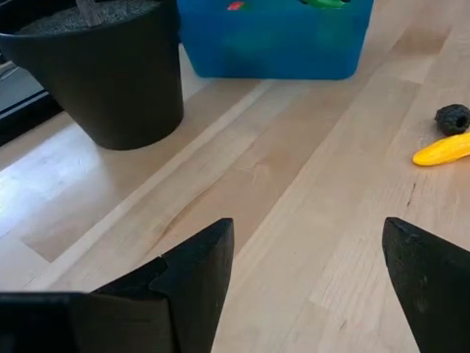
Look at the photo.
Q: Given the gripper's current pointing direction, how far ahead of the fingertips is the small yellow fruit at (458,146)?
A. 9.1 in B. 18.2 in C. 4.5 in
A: C. 4.5 in
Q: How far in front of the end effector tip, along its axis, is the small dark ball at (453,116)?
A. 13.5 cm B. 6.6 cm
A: A. 13.5 cm
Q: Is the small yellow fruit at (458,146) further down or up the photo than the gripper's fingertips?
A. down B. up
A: B. up
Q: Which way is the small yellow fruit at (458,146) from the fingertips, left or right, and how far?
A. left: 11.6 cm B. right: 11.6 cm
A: B. right: 11.6 cm
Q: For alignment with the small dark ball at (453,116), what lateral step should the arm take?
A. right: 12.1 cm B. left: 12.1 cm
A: A. right: 12.1 cm
